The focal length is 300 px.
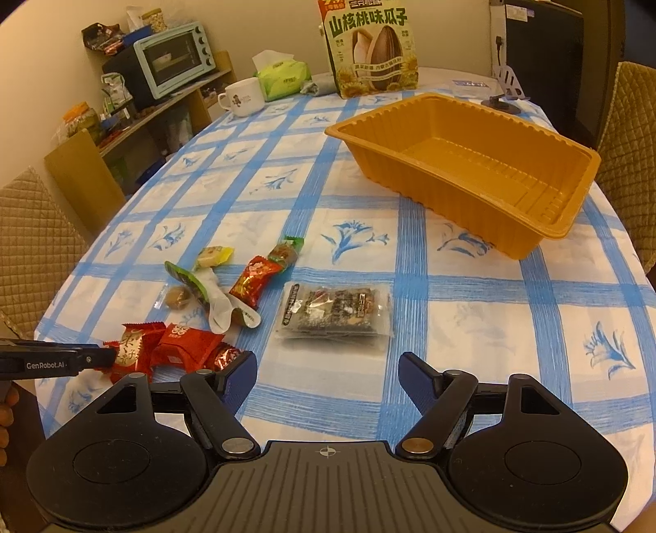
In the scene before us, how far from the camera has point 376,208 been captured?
0.317 m

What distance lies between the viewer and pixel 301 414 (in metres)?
0.195

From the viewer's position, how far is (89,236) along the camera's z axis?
3.323 ft

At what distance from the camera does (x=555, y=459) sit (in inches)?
1.68

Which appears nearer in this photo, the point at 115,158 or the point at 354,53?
the point at 354,53

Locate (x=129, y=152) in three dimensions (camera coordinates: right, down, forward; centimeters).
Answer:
(-94.4, -63.0, 115.1)

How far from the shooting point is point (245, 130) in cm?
56.2

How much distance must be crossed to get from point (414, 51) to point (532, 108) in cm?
28.5

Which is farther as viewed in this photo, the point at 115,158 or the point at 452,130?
the point at 115,158

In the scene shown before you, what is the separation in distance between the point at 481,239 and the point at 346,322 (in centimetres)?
15.8

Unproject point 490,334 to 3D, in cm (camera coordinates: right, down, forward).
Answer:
(12.2, 3.8, 20.4)

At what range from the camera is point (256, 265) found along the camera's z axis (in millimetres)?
271

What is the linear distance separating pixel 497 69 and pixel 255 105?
1.762ft

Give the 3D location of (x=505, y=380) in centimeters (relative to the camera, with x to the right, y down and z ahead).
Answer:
(12.4, 6.7, 18.0)

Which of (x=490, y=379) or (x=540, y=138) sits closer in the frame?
(x=490, y=379)

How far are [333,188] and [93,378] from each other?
346 millimetres

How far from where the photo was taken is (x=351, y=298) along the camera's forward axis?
0.222 meters

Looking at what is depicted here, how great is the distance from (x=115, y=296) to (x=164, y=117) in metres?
1.283

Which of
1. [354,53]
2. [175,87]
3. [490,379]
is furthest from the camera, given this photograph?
[175,87]

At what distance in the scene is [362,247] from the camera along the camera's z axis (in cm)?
28.4

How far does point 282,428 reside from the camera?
0.623 ft

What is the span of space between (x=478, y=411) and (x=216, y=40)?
66.82 inches

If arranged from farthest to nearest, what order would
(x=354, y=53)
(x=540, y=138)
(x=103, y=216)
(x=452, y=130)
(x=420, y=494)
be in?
(x=103, y=216), (x=354, y=53), (x=452, y=130), (x=540, y=138), (x=420, y=494)
